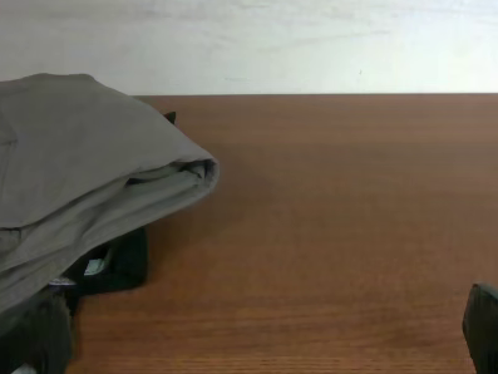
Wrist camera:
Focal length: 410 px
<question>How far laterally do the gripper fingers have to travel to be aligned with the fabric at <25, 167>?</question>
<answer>left: 7.3 inches</answer>
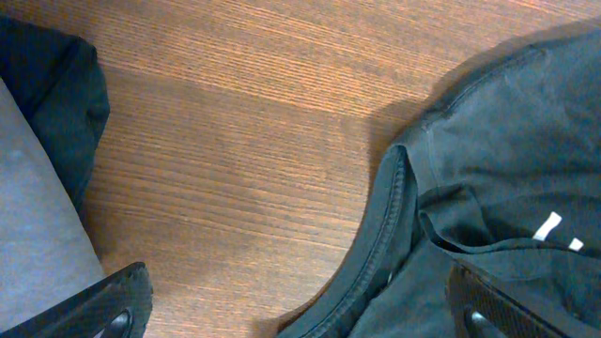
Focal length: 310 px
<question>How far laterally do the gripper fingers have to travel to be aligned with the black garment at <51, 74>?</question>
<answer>left: 5.5 inches</answer>
